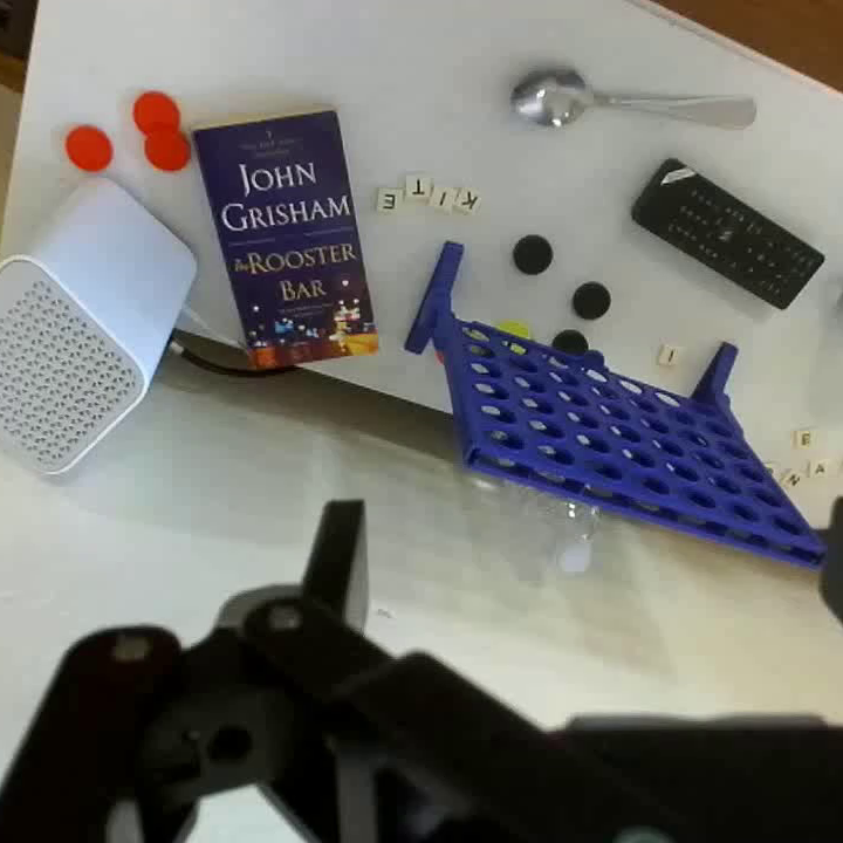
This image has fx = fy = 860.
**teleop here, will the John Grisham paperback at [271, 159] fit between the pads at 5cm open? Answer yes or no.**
No.

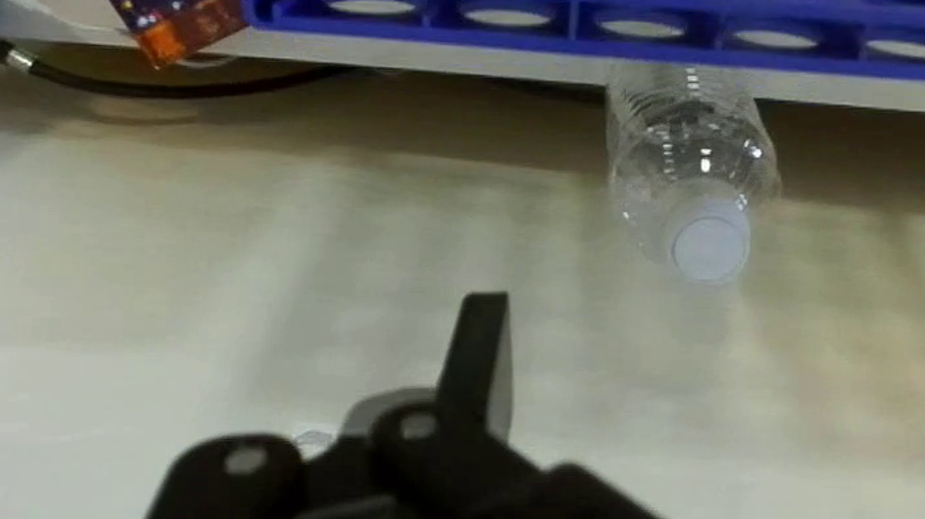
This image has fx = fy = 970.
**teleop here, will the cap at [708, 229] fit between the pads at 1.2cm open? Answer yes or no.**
No.

